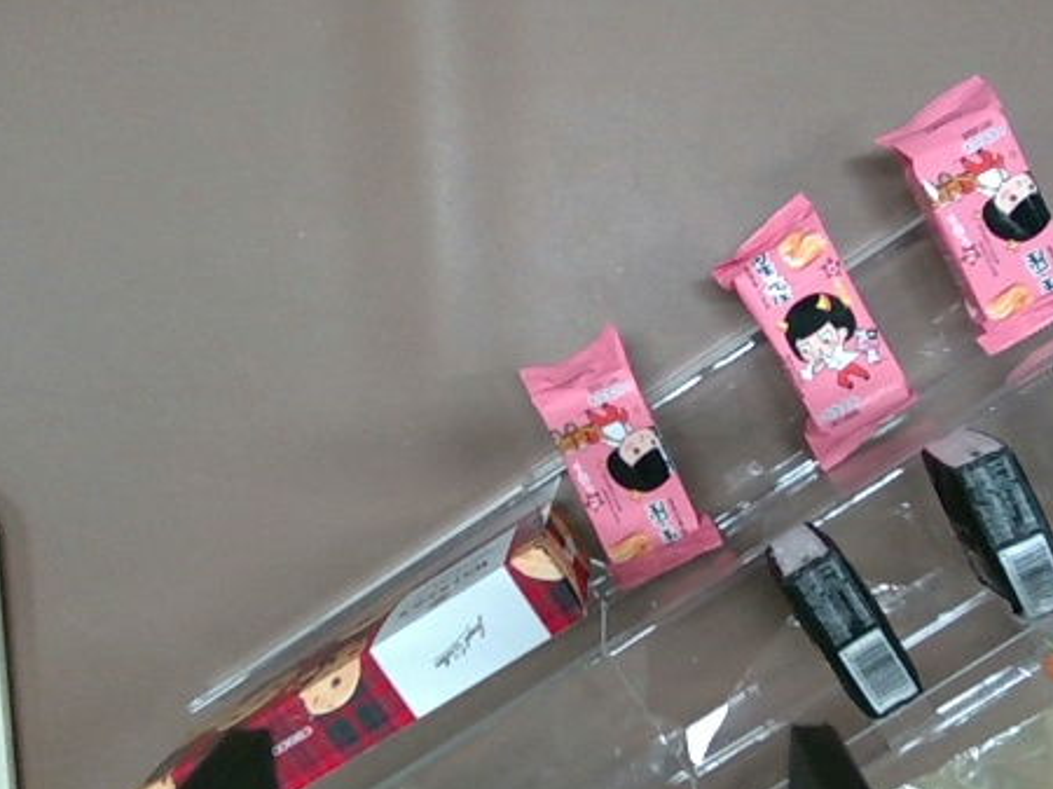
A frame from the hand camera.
I'm curious how long the black packet at (x=998, y=530) is. A rough figure will do.
=> 3 inches
Does the black packet at (x=998, y=530) surpass 0.6 inches in width? (yes/no)
=> yes
I'd like the distance from the camera to the black packet at (x=998, y=530). A rough figure will do.
=> 14 inches
